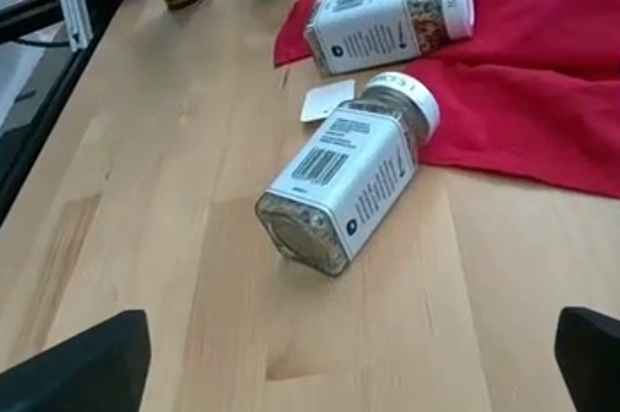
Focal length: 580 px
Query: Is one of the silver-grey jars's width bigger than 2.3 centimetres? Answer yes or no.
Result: yes
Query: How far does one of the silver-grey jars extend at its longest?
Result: 11.3 centimetres
